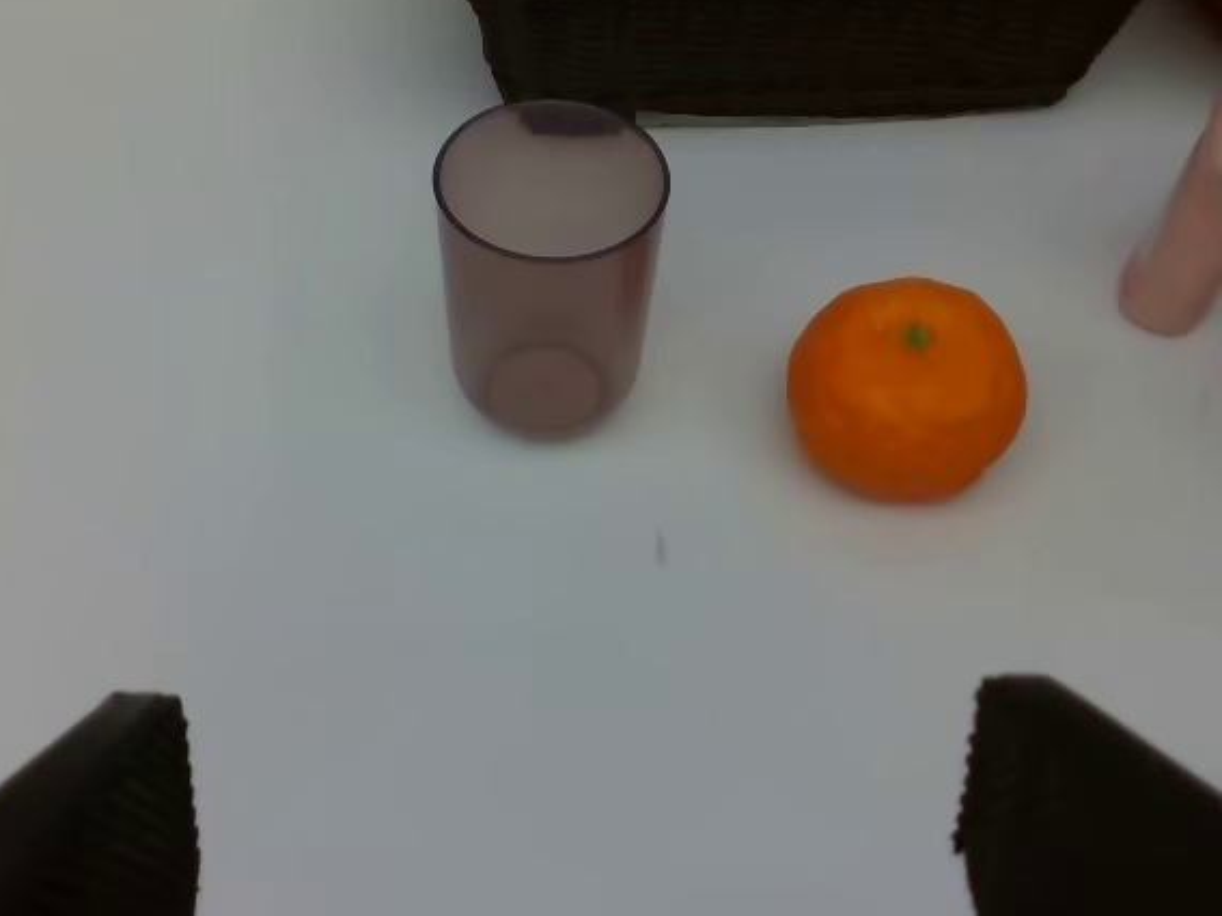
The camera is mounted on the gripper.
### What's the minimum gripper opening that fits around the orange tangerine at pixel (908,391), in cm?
7.3cm

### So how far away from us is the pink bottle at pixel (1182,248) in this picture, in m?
0.453m

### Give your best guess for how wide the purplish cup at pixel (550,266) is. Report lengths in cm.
6.4cm

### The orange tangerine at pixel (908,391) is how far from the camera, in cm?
40.1cm

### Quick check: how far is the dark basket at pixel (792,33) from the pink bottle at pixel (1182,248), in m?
0.157m

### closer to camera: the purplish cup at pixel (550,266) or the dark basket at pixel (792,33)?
The purplish cup

